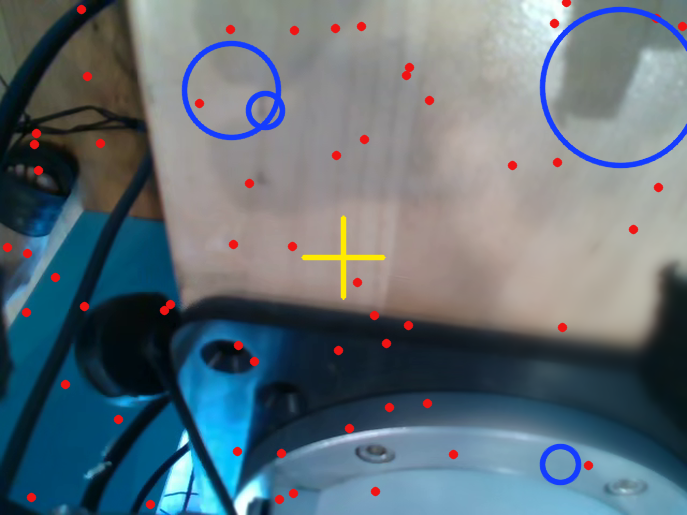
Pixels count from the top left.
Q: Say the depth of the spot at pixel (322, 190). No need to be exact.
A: Depth: 11 cm.
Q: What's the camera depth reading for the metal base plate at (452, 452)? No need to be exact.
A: It's 14 cm away.
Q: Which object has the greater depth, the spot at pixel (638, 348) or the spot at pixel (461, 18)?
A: That's the spot at pixel (638, 348).
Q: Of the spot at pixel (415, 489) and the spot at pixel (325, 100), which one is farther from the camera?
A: That would be the spot at pixel (415, 489).
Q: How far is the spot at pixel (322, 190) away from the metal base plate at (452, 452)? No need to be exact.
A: Straight line: 6 cm.
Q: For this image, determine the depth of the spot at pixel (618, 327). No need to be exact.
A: Depth: 13 cm.
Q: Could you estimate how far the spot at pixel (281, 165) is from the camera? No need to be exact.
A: Maybe 11 cm.
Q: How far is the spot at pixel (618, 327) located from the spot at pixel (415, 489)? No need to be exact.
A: approx 5 cm
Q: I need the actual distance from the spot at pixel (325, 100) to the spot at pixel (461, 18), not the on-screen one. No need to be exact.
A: About 2 cm.
